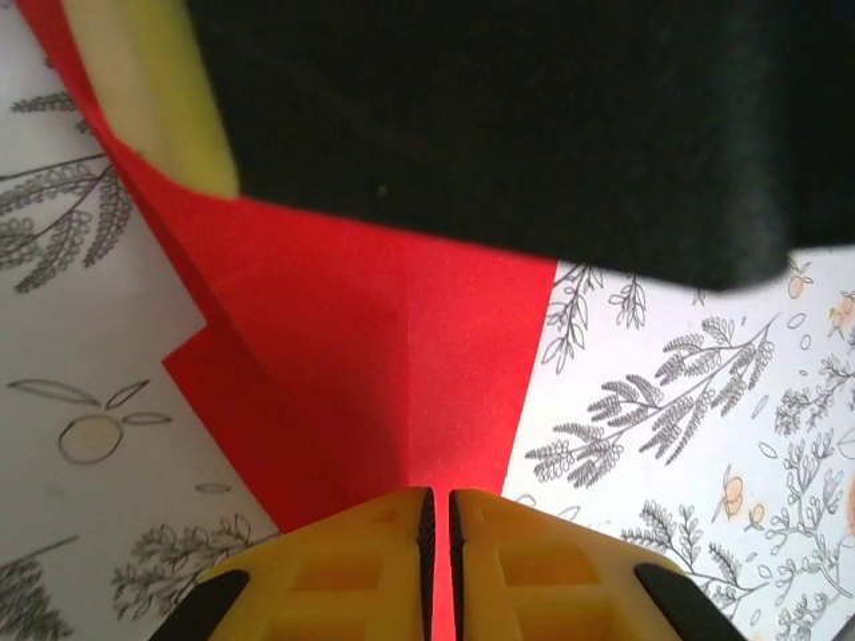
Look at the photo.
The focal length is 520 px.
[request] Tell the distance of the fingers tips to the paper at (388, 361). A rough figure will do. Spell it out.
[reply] three centimetres
